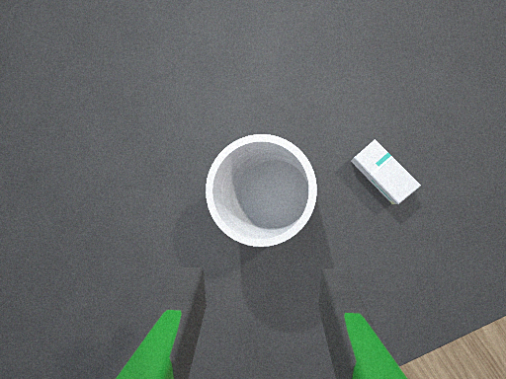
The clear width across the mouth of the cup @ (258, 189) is 64 mm.
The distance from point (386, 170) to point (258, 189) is 111 mm.
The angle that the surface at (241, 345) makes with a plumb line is 90°.
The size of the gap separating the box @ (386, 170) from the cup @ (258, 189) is 38 mm.
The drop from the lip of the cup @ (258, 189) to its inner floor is 81 mm.
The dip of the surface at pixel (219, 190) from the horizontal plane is 90°.
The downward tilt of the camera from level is 79°.
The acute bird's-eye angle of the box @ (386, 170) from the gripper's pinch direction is 48°.
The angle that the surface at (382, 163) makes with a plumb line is 90°.
